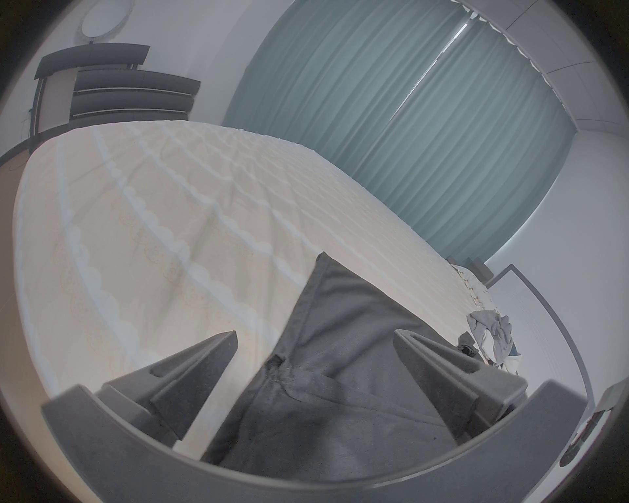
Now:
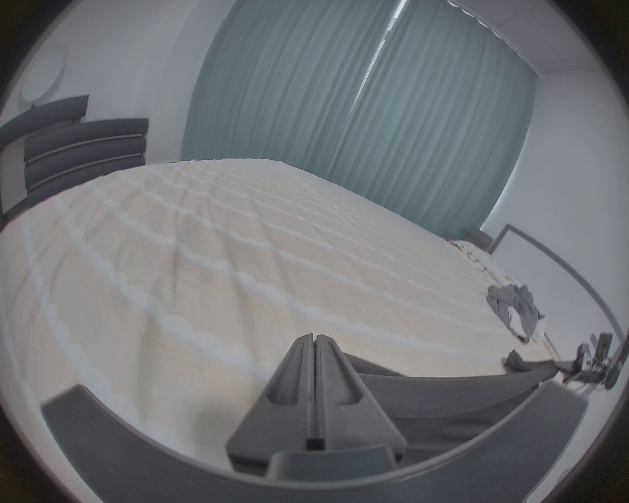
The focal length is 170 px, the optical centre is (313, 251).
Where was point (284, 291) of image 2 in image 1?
[299, 230]
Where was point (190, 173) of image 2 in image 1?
[240, 139]
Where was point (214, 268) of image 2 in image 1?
[256, 203]
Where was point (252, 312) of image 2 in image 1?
[276, 232]
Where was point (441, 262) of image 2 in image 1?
[432, 273]
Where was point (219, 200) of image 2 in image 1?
[261, 165]
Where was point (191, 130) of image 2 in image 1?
[237, 101]
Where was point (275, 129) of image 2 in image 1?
[316, 120]
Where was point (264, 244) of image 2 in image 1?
[291, 202]
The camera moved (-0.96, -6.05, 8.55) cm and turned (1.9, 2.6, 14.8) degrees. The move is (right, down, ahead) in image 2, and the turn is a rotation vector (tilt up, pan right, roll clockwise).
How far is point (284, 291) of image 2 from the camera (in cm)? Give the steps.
Match in image 1: (299, 230)
Lens distortion: small
Without the rotation = (299, 230) rotated by (-1.9, -2.6, -14.8) degrees = (287, 241)
Parallax in y = 241 - 291 = -50 px
Pixels from centre = 241 - 251 = -10 px
Depth = (focal length × move down - pixels from centre × move ahead) / parallax = (170 × (-6.05) - (-10) × 8.55) / (-50) = (-1028.5 - (-85.5)) / (-50) = -943 / (-50) = 18.9 cm
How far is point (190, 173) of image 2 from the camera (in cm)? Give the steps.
Match in image 1: (240, 139)
Lens distortion: too large to triangulate
Estimated depth ≈ 36.9 cm
